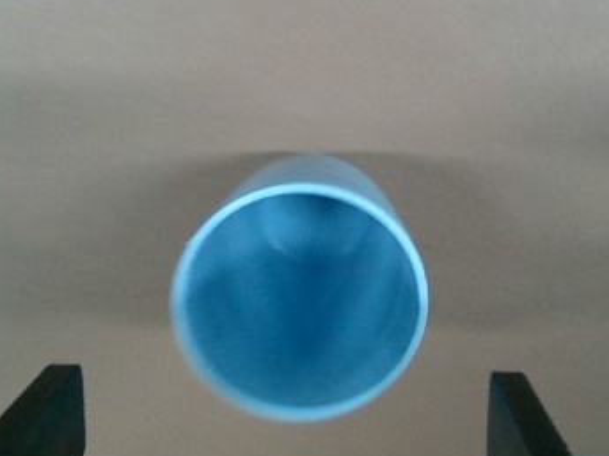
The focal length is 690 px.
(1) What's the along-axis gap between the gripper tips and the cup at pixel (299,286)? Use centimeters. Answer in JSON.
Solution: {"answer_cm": 12.9}
